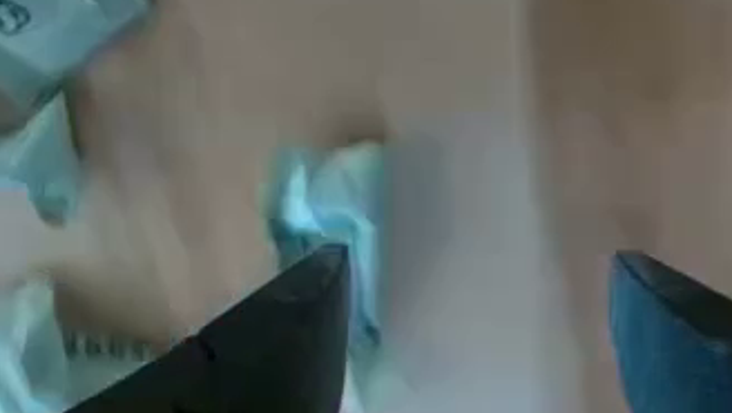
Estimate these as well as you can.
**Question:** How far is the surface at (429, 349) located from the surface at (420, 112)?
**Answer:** 53 mm

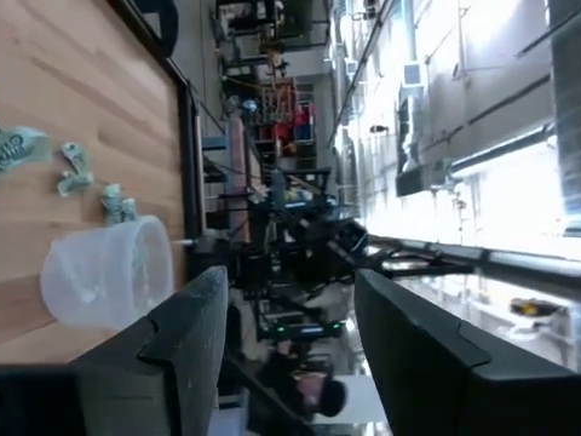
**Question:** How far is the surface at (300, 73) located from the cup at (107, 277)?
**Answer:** 4748 mm

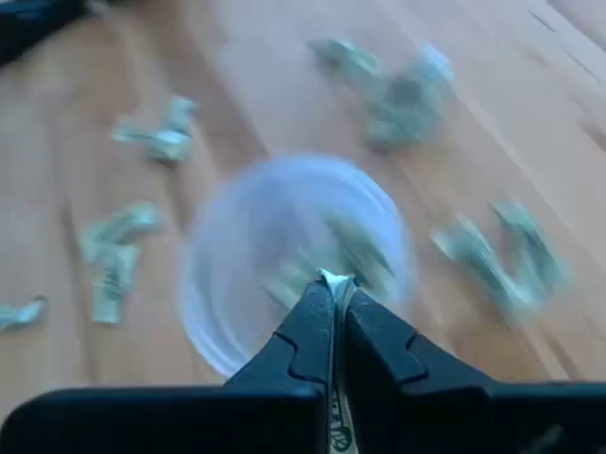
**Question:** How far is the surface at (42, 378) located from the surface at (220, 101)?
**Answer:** 256 mm

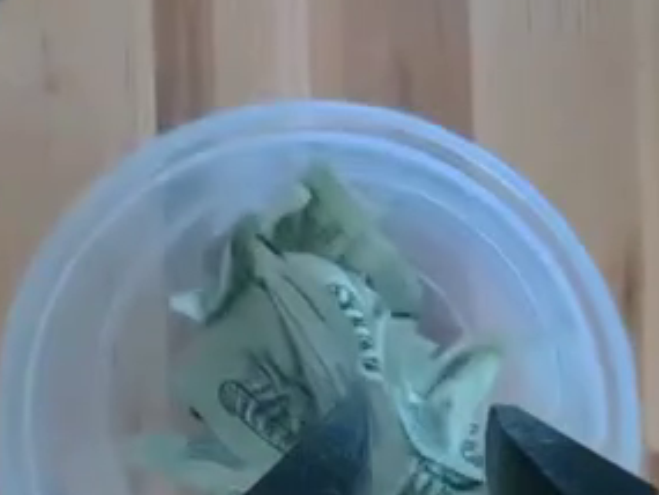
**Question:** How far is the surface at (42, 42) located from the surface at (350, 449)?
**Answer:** 180 mm

